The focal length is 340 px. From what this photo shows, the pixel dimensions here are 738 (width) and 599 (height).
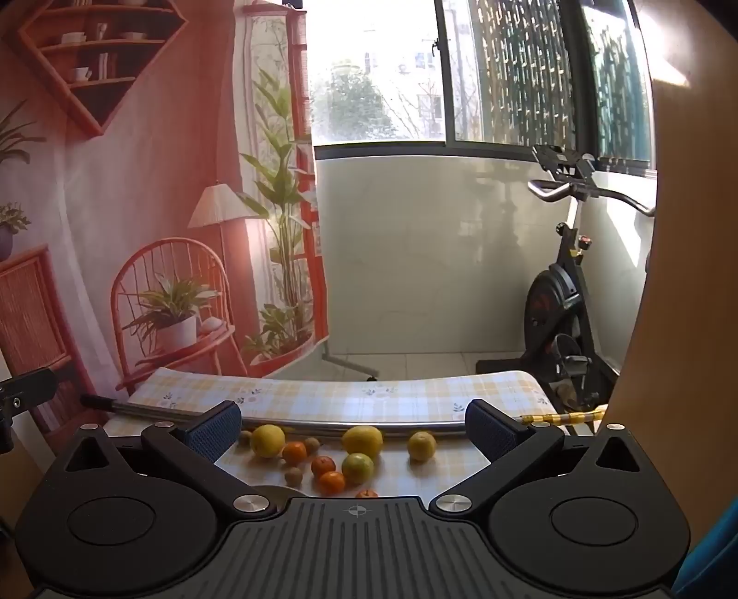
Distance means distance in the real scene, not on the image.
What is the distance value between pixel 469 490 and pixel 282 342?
1322mm

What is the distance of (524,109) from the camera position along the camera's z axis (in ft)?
4.540

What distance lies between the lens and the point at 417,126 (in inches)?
56.50

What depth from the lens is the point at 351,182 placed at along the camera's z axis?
1451mm

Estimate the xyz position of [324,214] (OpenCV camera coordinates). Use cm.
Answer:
(-12.8, -48.9, 151.5)

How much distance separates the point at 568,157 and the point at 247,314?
4.518 feet

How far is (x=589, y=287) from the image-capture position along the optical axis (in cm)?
115.8

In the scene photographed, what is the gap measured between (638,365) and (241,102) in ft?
4.126

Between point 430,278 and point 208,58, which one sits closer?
point 208,58

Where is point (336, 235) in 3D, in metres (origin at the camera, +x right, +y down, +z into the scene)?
(-0.076, -0.398, 1.548)

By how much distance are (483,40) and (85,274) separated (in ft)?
6.532

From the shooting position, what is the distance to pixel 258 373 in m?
1.267

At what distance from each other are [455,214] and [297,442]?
1.295 m

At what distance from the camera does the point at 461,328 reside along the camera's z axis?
168.4 cm

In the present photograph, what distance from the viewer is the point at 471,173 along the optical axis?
1.398m

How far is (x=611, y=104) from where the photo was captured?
1.044 m

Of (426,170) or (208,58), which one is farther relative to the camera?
(426,170)

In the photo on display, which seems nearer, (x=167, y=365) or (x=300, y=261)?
(x=167, y=365)

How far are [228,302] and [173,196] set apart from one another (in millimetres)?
403

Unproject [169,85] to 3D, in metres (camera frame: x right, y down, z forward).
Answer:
(-0.526, -0.684, 0.712)

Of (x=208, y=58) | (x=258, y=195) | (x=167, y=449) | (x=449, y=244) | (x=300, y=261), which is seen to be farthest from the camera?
(x=449, y=244)

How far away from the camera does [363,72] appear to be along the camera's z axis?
1.328m

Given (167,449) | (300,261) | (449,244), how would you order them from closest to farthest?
(167,449) → (300,261) → (449,244)
